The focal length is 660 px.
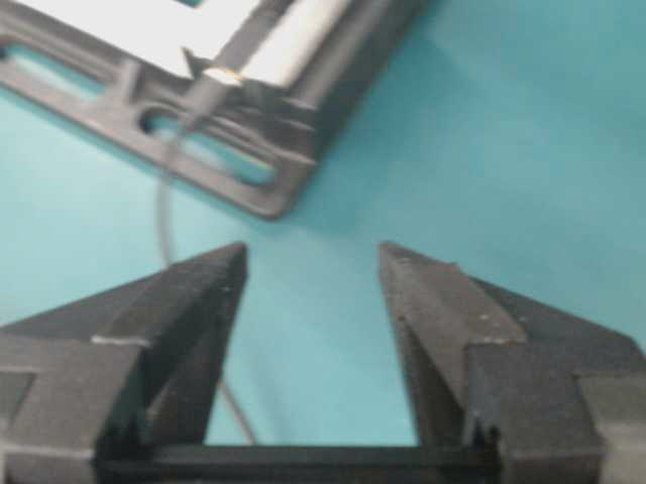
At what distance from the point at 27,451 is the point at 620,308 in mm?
287

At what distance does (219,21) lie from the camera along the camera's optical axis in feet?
0.98

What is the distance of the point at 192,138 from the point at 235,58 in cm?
6.1

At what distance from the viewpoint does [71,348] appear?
0.274 ft

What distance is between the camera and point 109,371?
0.08 meters

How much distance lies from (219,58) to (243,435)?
166mm

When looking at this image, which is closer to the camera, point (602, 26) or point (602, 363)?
point (602, 363)

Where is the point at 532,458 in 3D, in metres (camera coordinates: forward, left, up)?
(0.067, -0.022, -0.021)

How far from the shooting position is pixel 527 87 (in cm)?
35.6

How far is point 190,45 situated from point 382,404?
182 millimetres

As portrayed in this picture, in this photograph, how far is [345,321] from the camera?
308 millimetres

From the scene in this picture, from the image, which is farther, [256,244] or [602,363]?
[256,244]

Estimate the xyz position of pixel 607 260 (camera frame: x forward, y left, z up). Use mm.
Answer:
(311, -137, -5)

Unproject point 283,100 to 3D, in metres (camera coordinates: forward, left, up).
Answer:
(0.281, 0.015, 0.064)

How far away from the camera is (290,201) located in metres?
0.32

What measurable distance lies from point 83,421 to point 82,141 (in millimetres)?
300

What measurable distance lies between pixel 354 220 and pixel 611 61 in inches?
6.68

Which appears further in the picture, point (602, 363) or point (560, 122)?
point (560, 122)

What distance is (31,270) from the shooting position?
325 millimetres

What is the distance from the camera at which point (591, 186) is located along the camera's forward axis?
1.075 ft

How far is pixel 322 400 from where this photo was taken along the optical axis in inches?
11.52
